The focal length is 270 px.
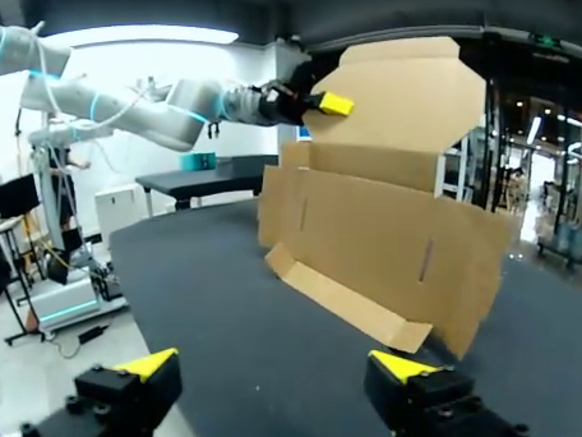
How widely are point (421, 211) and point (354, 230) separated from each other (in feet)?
0.304

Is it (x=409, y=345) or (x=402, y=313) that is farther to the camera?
(x=402, y=313)

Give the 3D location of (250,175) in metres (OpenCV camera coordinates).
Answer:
(-0.233, -0.254, 1.553)

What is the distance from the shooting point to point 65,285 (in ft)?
3.646

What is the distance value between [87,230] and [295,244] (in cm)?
307.4

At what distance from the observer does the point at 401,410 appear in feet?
0.217

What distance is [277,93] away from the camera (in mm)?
398

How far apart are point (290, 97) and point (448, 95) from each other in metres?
0.232

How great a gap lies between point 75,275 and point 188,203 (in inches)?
33.60

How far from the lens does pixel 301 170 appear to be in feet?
1.252

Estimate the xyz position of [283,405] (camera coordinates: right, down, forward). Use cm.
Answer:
(-0.3, 15.1, 17.9)

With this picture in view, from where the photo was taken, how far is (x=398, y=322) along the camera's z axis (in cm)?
26.9

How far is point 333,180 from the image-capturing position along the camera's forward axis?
33.9cm

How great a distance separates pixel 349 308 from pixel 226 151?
3481 mm

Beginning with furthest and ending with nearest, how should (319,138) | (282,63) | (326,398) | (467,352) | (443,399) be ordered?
(282,63) > (319,138) > (467,352) > (326,398) > (443,399)

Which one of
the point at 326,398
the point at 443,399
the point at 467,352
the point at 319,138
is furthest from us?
the point at 319,138

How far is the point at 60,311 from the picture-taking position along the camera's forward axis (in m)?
1.057

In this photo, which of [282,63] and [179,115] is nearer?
[179,115]

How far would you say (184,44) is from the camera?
271.8 centimetres

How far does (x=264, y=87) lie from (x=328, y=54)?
4134 millimetres

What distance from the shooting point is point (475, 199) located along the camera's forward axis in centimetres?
241.9

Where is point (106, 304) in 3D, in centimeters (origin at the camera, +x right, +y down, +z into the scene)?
(-114.9, 50.6, 131.4)

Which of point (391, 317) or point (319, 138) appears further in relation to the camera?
point (319, 138)
